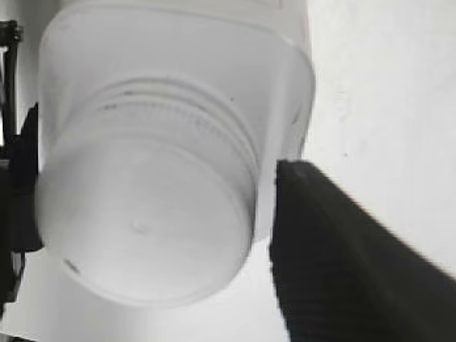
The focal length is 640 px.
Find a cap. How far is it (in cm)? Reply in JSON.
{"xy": [152, 224], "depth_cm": 11.5}
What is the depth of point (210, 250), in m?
0.115
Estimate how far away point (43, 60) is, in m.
0.143
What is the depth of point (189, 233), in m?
0.115
